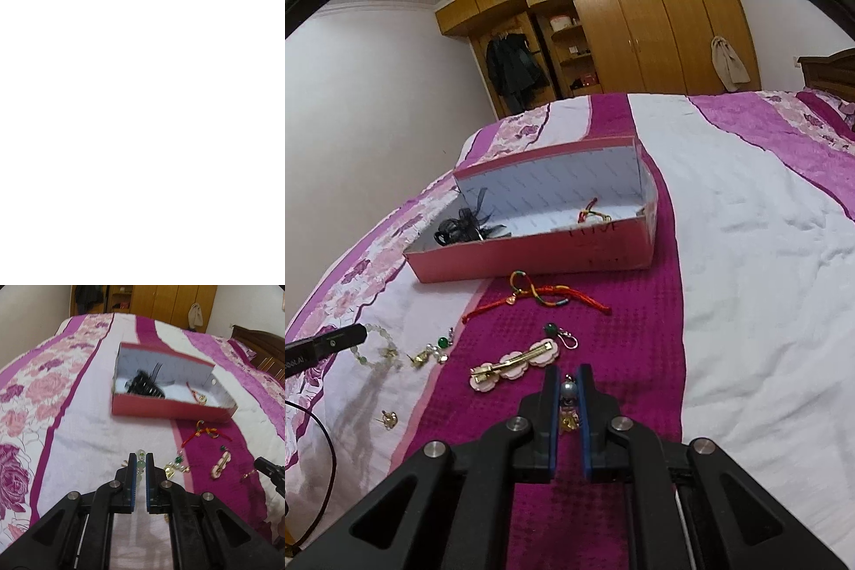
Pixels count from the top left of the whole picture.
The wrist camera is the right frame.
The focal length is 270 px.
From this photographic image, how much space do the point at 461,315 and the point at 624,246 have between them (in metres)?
0.157

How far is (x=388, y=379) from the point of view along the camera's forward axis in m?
0.193

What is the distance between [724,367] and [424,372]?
219mm

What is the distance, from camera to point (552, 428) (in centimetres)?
7.2

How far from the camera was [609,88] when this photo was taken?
201.1 centimetres

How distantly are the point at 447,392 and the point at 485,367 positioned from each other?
0.041m

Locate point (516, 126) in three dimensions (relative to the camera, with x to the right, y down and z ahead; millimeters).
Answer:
(-250, -756, 1097)

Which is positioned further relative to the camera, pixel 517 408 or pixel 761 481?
pixel 517 408

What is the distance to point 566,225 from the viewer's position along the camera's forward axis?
30.9 centimetres

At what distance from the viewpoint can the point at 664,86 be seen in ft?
6.094

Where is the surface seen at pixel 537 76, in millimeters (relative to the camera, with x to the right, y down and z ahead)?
(-333, -2226, 2204)

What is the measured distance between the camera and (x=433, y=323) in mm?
234

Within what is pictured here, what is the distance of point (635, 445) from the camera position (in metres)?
0.060

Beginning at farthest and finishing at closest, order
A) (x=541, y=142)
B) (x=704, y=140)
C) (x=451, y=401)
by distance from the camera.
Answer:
(x=541, y=142) → (x=704, y=140) → (x=451, y=401)

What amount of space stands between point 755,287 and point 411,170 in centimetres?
226.0

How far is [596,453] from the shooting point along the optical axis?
0.062 metres

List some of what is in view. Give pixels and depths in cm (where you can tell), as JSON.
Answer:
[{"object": "bed", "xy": [762, 228], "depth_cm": 21.8}, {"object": "small drop earring", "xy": [567, 395]}, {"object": "green bead earring", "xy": [561, 336], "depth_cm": 18.5}, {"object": "black feathered hairpiece", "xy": [464, 226], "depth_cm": 29.3}, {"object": "pink flower hair clip", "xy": [513, 364], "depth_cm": 16.9}, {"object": "open red box", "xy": [522, 257], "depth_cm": 23.5}]

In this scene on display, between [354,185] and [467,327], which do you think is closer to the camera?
[467,327]
